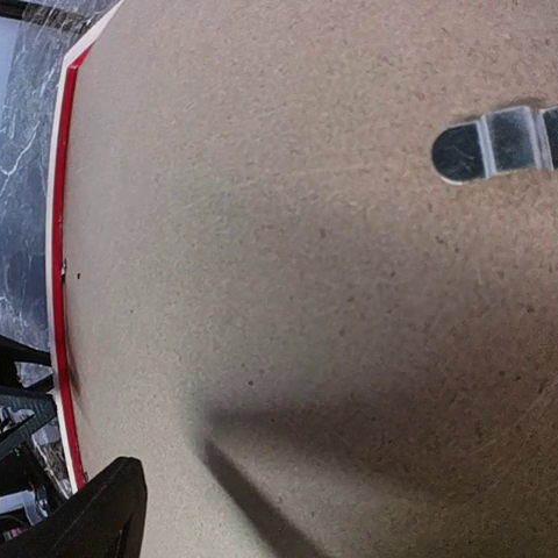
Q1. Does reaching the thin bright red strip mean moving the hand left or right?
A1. From what I can see, left.

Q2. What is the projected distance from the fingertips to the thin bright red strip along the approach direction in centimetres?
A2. Looks like 19 cm.

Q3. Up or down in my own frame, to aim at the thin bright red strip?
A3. Move the hand up.

